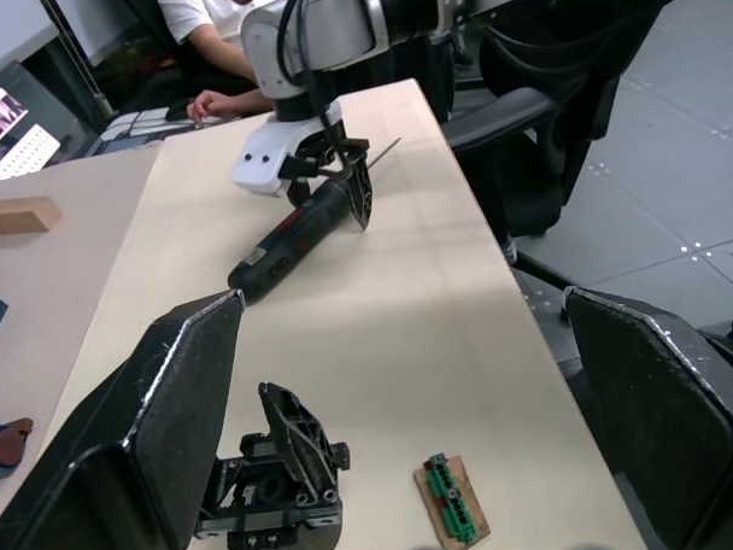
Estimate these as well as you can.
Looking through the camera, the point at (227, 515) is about 232 mm away.
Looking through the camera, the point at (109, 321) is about 445 mm away.
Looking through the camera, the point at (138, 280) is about 478 mm away.
